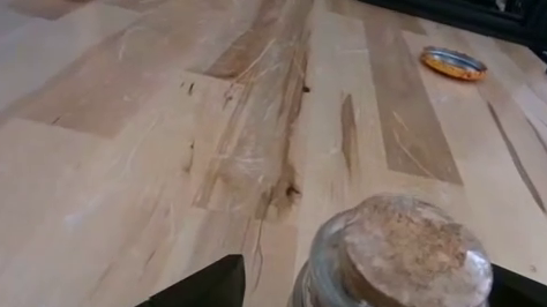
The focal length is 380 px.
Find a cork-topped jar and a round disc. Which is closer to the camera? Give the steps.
Cork-topped jar: pixel (397, 299), depth ≈ 6.8 cm
Round disc: pixel (450, 64), depth ≈ 33.0 cm
Compare the depths: 6.8 < 33.0
Answer: cork-topped jar
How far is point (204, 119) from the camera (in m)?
0.20
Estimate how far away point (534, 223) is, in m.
0.19
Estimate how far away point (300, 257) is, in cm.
14.1
